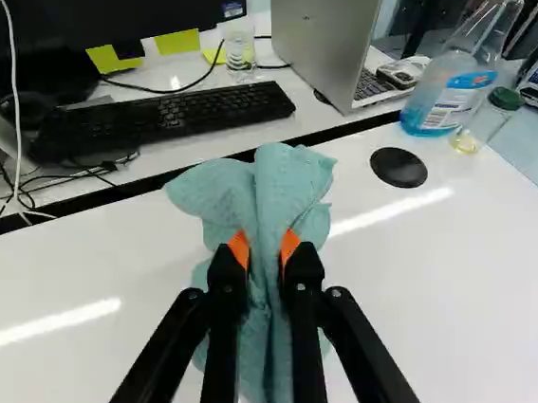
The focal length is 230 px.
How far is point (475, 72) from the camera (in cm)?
31.9
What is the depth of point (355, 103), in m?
0.437
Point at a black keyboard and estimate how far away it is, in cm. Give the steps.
Pixel: (120, 126)
Opposite edges: (35, 139), (285, 94)
Size in pixels = √((285 - 35)² + (139 - 94)²) = 254 px
True size ≈ 43.4 cm
Depth = focal length · true size / size in pixels = 230 · 43.4 / 254 = 39.3 cm
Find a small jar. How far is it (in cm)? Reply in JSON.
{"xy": [504, 100], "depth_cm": 31.5}
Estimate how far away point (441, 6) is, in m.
1.702
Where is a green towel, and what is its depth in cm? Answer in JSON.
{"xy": [269, 195], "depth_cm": 14.3}
